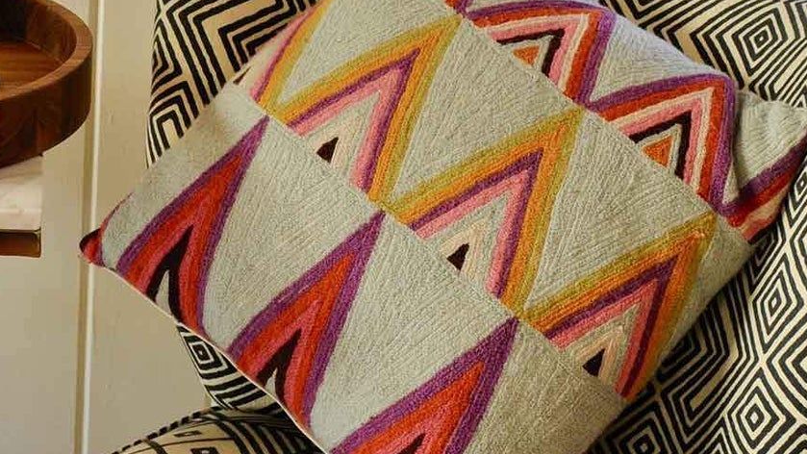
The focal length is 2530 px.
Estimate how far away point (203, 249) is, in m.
1.979
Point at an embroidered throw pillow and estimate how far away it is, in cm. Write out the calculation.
Position in the image: (445, 236)
Opposite edges: (84, 241), (773, 208)
Size in pixels = sqrt((773 - 84)^2 + (241 - 208)^2) = 690 px
Physical size: about 52.2 cm
Distance from the camera = focal length * physical size / size in pixels = 2530 * 52.2 / 690 = 191.4 cm
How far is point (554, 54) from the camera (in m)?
1.932
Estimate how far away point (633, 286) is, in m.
1.876
